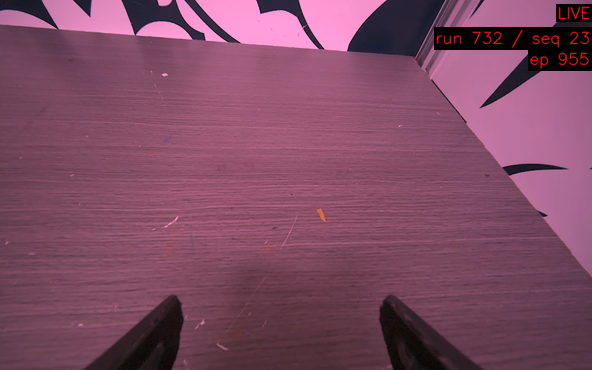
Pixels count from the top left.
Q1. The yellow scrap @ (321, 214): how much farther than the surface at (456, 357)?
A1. ~4.6 inches

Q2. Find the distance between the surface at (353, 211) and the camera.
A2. ~7.2 inches

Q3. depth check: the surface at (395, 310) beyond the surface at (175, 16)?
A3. no

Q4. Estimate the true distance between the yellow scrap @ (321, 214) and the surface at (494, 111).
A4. ~13.0 inches

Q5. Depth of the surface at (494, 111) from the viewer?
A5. ~12.0 inches

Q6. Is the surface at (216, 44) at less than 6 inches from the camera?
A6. no

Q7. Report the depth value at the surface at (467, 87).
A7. ~13.5 inches

